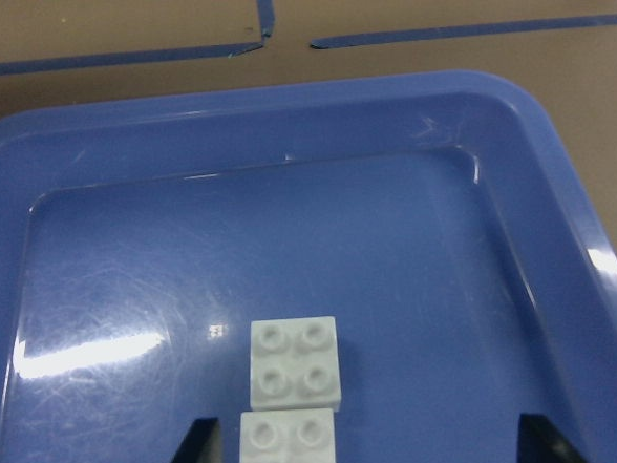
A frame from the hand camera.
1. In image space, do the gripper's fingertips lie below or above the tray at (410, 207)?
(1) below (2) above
1
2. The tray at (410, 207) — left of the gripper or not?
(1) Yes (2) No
2
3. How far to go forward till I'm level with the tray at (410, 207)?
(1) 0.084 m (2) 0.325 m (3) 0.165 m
1
